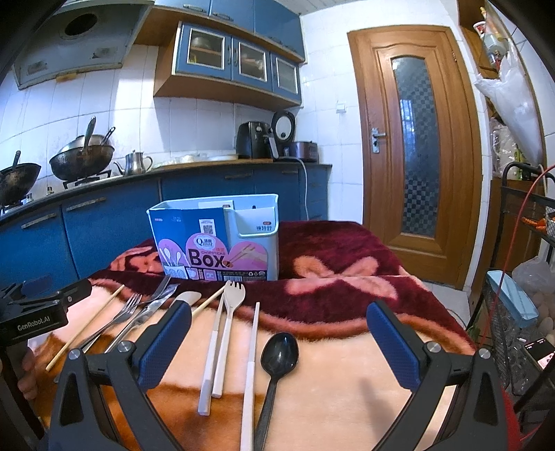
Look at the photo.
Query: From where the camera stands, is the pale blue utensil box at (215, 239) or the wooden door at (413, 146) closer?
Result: pale blue utensil box
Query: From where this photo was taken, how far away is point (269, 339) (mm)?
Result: 177
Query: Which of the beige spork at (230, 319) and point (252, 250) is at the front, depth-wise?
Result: beige spork at (230, 319)
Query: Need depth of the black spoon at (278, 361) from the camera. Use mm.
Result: 139
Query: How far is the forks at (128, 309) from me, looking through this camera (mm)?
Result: 212
